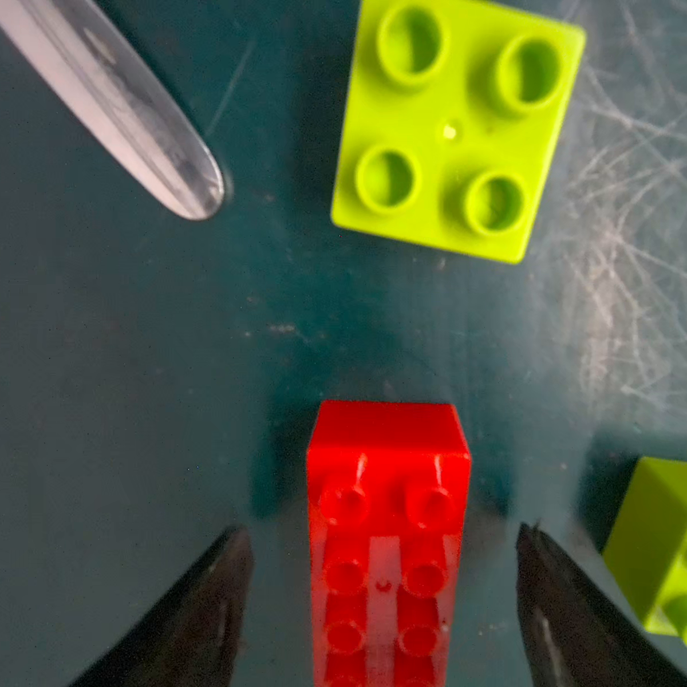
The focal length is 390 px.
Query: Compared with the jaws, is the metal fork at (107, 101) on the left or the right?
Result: Left for the metal fork at (107, 101).
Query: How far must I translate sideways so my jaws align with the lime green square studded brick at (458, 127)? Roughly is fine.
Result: Probably 0.01 m to the right.
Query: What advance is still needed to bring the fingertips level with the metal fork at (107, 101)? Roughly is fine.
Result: Around 0.02 m forward.
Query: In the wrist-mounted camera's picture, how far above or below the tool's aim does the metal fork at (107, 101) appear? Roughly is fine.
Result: That's 0.09 m up, gripper frame.
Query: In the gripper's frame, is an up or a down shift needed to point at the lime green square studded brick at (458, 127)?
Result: It's up.
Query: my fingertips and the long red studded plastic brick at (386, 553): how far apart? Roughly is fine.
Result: The gap is 0.02 m.
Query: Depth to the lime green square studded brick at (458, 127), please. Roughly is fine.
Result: Looks like 0.06 m.
